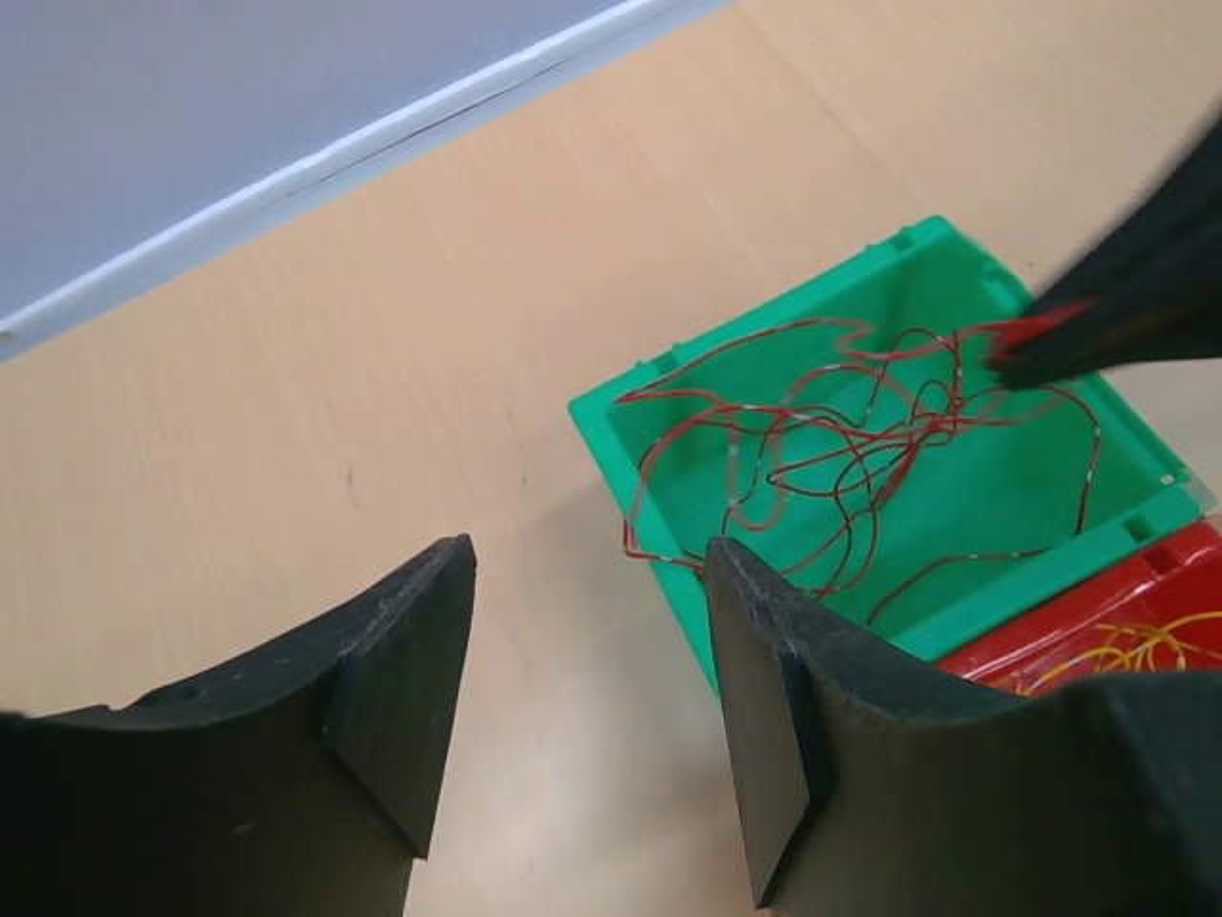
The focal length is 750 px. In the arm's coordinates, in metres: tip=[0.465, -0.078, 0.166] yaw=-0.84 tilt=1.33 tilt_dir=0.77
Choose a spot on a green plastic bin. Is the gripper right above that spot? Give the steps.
Green plastic bin: at (999, 488)
Going straight down, the gripper lands at: (662, 674)
Gap right in the image ~ 0.134 m
Gap up in the image ~ 0.065 m
Image right, in the arm's axes = (cos(yaw), sin(yaw)) = (cos(-0.84), sin(-0.84)) = (0.667, -0.745)
Image up, in the arm's axes = (-sin(yaw), cos(yaw)) = (0.745, 0.667)
Move = gap right * image right + gap up * image up = 0.134 * (0.667, -0.745) + 0.065 * (0.745, 0.667) = (0.138, -0.056) m
New position = tip + move = (0.465, -0.078) + (0.138, -0.056) = (0.603, -0.134) m
Length of the move = sqrt(0.138**2 + (-0.056)**2) = 0.149 m
Lined up (within 0.02 m)? 0.149 >= 0.02, so no
